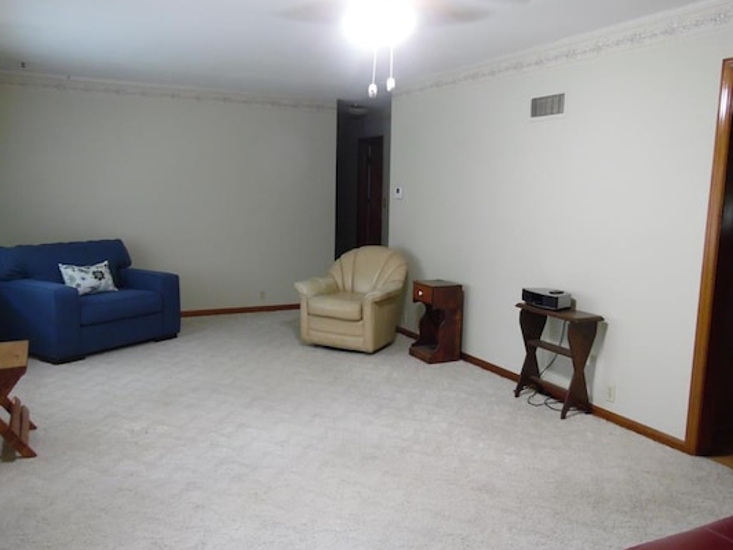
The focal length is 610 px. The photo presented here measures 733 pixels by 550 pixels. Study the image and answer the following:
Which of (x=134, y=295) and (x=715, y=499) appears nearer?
(x=715, y=499)

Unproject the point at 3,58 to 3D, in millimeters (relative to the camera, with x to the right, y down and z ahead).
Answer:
(-2916, -1736, 4980)

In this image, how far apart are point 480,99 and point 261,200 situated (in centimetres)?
291

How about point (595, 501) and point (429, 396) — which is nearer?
point (595, 501)

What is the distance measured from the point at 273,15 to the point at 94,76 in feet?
9.93

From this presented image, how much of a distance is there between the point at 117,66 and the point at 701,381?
4.93 m

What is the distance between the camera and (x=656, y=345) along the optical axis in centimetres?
342

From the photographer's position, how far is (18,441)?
10.1 ft

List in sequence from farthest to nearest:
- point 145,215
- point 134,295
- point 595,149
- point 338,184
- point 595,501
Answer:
point 338,184, point 145,215, point 134,295, point 595,149, point 595,501

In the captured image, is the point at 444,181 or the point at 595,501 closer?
the point at 595,501

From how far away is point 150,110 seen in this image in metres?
6.11

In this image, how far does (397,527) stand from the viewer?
249 cm

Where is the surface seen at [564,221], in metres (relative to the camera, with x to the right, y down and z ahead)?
(1.32, -0.36, 4.04)

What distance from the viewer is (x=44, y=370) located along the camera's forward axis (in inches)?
181

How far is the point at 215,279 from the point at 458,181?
2982mm

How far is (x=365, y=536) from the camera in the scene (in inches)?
95.2

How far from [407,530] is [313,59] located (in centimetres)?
351

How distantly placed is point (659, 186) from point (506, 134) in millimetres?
1420

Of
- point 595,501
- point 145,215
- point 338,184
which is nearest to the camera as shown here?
point 595,501

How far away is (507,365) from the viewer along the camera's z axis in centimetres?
459

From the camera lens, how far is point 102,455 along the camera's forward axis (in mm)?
3138

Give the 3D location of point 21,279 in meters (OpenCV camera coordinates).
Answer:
(-2.89, 0.04, 5.14)

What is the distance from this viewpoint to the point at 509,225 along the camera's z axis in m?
4.53
